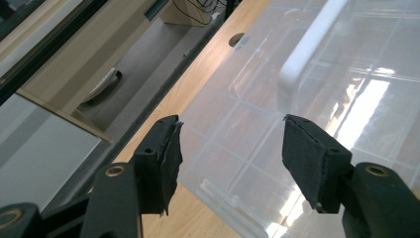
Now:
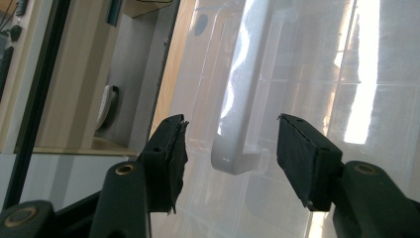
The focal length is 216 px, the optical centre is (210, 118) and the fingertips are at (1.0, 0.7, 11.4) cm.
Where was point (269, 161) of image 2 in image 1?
[270, 164]
